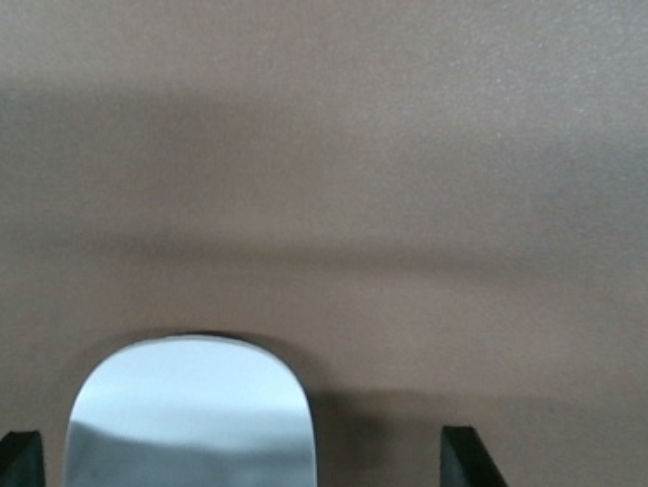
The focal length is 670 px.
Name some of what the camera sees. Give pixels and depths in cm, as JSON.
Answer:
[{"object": "mouse", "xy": [187, 460], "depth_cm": 15.3}]

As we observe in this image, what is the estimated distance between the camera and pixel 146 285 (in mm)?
154

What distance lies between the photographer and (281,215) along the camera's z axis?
15.1 cm

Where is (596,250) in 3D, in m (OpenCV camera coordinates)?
(0.062, 0.001, 0.158)

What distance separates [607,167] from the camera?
15.3 centimetres

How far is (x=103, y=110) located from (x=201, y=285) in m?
0.045

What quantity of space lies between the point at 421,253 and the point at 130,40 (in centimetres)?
8.0

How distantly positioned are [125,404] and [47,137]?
62 mm

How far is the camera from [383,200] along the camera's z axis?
0.498 feet

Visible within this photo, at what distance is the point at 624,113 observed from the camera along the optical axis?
0.150 meters

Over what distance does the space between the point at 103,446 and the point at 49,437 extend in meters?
0.018

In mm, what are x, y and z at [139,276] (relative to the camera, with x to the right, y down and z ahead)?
(-42, 7, 153)

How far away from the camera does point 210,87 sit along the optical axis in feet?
0.472

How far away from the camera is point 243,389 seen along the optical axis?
0.153 m

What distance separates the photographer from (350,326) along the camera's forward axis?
0.159 meters

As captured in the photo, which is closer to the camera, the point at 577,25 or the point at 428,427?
the point at 577,25

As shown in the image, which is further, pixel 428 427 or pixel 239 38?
pixel 428 427
